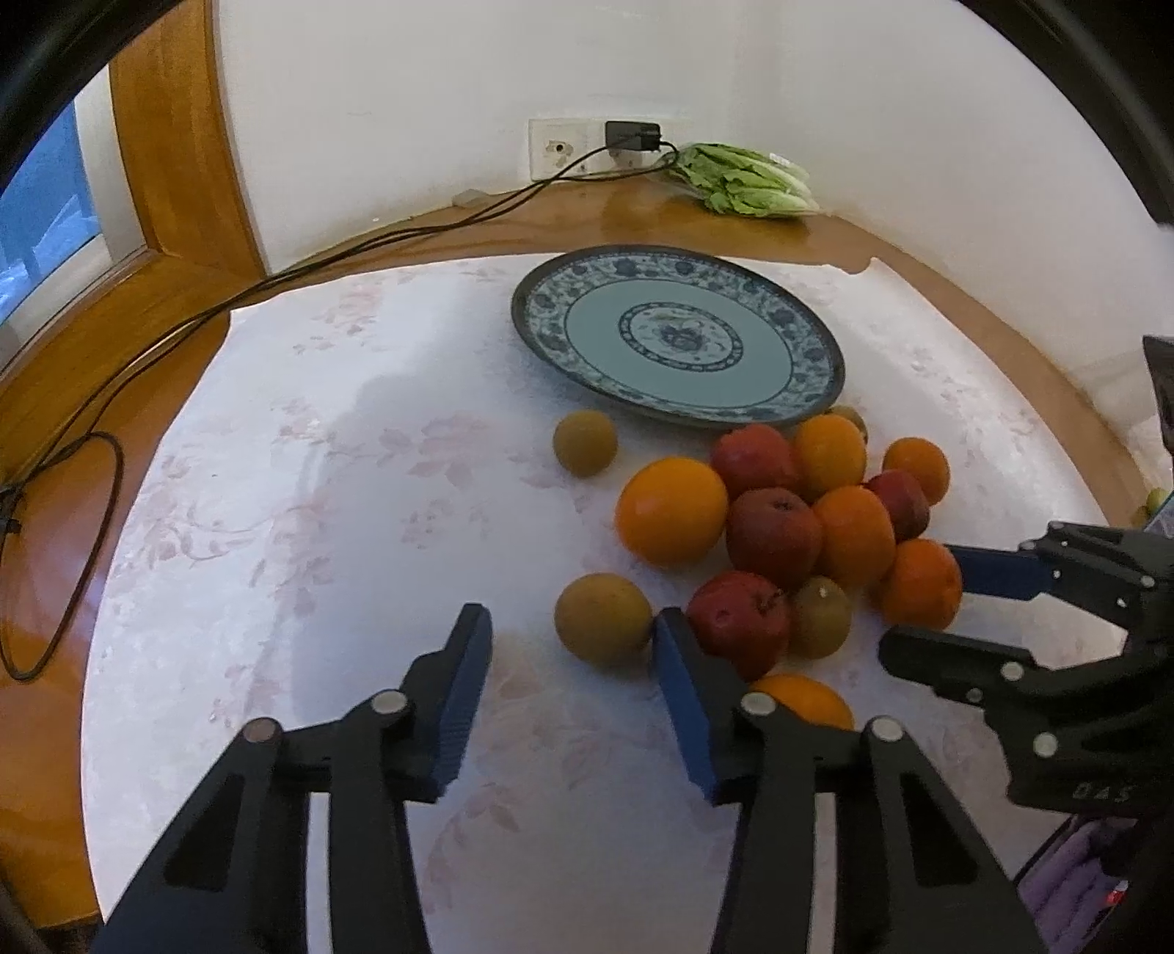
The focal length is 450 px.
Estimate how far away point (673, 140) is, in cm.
52.3
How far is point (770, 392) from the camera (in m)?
0.194
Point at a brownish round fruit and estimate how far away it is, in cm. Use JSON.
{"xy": [585, 435], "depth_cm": 15.5}
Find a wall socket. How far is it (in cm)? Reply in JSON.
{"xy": [556, 140], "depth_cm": 42.7}
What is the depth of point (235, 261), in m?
0.287
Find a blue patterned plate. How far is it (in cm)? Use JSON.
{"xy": [695, 339], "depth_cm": 22.0}
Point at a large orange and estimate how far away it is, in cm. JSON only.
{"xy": [670, 511], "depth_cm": 12.5}
